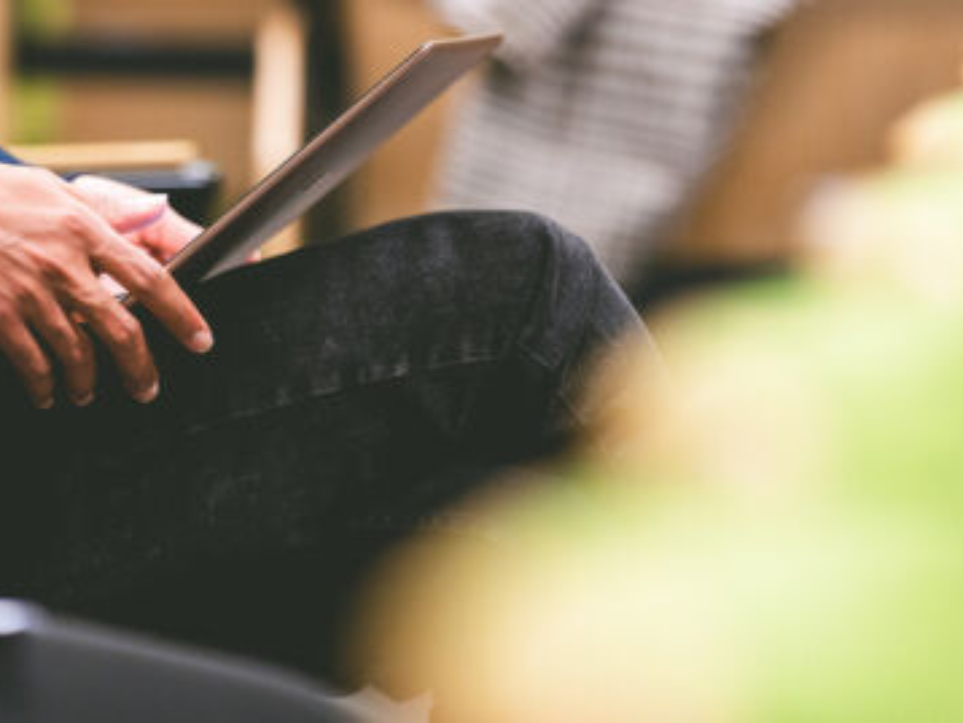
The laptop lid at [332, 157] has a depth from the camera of 179.2 centimeters.
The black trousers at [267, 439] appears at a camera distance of 179.9 centimeters.
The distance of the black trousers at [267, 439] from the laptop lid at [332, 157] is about 16.8 centimeters.
